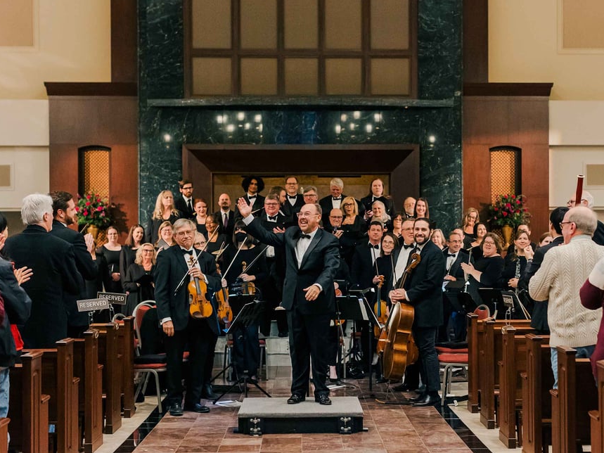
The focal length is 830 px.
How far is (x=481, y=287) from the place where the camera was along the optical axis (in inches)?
335

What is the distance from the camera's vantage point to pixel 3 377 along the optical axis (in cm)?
434

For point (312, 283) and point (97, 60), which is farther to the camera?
point (97, 60)

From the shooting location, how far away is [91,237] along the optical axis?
818cm

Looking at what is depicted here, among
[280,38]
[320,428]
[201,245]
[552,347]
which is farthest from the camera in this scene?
[280,38]

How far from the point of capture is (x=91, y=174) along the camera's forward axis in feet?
43.6

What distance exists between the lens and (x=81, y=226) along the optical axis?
42.3 feet

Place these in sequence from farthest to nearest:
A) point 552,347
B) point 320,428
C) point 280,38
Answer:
point 280,38 > point 320,428 > point 552,347

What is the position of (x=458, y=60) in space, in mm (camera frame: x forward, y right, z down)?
(12783, 2430, -2567)

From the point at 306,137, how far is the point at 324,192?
223 centimetres

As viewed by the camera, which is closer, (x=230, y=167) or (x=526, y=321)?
(x=526, y=321)

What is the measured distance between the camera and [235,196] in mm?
14517

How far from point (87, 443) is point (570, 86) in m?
10.7

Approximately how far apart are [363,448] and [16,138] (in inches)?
378

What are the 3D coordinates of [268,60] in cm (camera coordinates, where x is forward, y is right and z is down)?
(1278, -51, -256)

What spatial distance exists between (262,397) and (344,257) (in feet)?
7.67

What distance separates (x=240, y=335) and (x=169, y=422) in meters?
1.58

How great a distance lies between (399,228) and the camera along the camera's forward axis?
9094 mm

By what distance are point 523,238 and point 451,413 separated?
258 centimetres

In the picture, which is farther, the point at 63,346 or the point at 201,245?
the point at 201,245

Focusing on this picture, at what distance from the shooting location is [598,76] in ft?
45.3

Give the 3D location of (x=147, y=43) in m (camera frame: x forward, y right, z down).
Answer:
(12.72, -2.35, -2.78)

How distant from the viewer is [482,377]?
6983 mm
